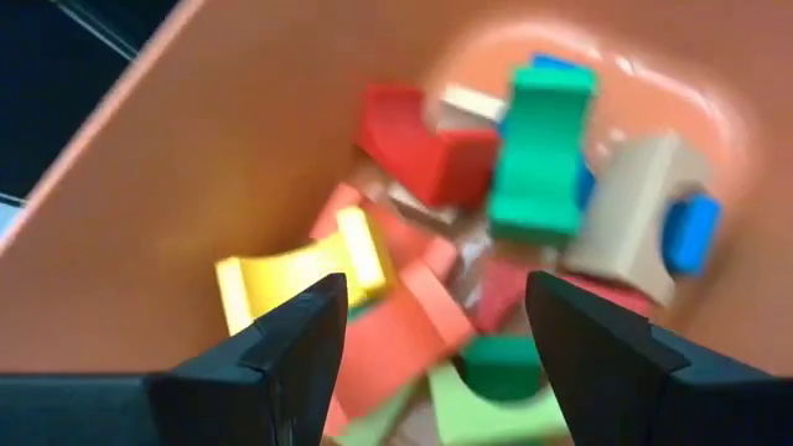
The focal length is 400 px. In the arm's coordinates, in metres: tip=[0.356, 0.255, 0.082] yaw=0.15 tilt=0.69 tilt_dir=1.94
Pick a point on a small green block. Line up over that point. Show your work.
Small green block: pixel (499, 357)
Where the gripper would land: (444, 307)
Gap right in the image ≈ 0.018 m
Gap up in the image ≈ -0.016 m
Image right, in the arm's axes = (cos(yaw), sin(yaw)) = (cos(0.15), sin(0.15)) = (0.989, 0.149)
Image up, in the arm's axes = (-sin(yaw), cos(yaw)) = (-0.149, 0.989)
Move = gap right · image right + gap up · image up = 0.018 · (0.989, 0.149) + (-0.016) · (-0.149, 0.989) = (0.020, -0.013) m
Goal = tip + move = (0.356, 0.255) + (0.020, -0.013) = (0.376, 0.242) m
Distance to move = √(0.020² + (-0.013)²) = 0.024 m
Lined up to begin with (within 0.02 m)? 0.024 ≥ 0.02, so no
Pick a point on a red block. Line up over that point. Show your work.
Red block: pixel (441, 161)
Where the gripper would land: (444, 307)
Gap right in the image ≈ 0.001 m
Gap up in the image ≈ 0.052 m
Image right, in the arm's axes = (cos(yaw), sin(yaw)) = (cos(0.15), sin(0.15)) = (0.989, 0.149)
Image up, in the arm's axes = (-sin(yaw), cos(yaw)) = (-0.149, 0.989)
Move = gap right · image right + gap up · image up = 0.001 · (0.989, 0.149) + 0.052 · (-0.149, 0.989) = (-0.007, 0.052) m
Goal = tip + move = (0.356, 0.255) + (-0.007, 0.052) = (0.349, 0.307) m
Distance to move = √((-0.007)² + 0.052²) = 0.052 m
Lined up to begin with (within 0.02 m)? 0.052 ≥ 0.02, so no
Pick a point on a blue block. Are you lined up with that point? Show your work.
Blue block: pixel (695, 212)
Where the gripper would land: (444, 307)
Gap right in the image ≈ 0.091 m
Gap up in the image ≈ 0.033 m
Image right, in the arm's axes = (cos(yaw), sin(yaw)) = (cos(0.15), sin(0.15)) = (0.989, 0.149)
Image up, in the arm's axes = (-sin(yaw), cos(yaw)) = (-0.149, 0.989)
Move = gap right · image right + gap up · image up = 0.091 · (0.989, 0.149) + 0.033 · (-0.149, 0.989) = (0.085, 0.046) m
Goal = tip + move = (0.356, 0.255) + (0.085, 0.046) = (0.441, 0.301) m
Distance to move = √(0.085² + 0.046²) = 0.097 m
Lined up (within 0.02 m)? 0.097 ≥ 0.02, so no
